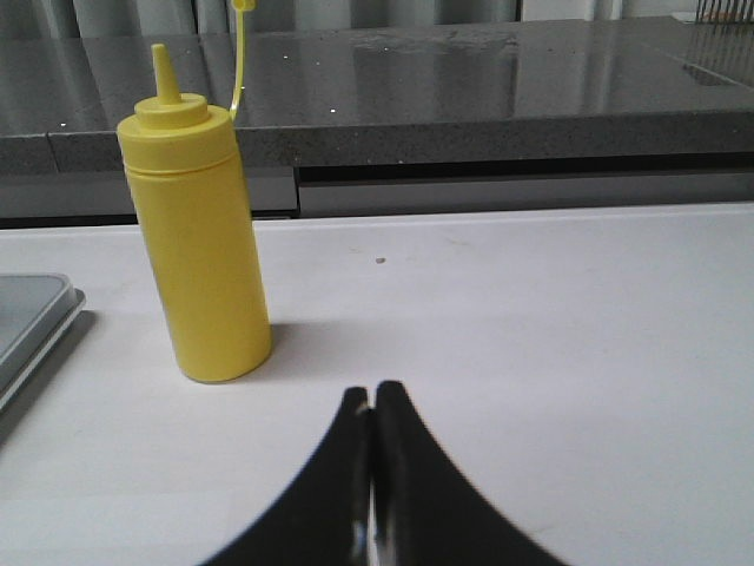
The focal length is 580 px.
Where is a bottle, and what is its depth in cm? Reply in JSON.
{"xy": [179, 146], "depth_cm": 29.8}
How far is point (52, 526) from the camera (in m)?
0.290
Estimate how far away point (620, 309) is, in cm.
43.0
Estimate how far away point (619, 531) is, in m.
0.275
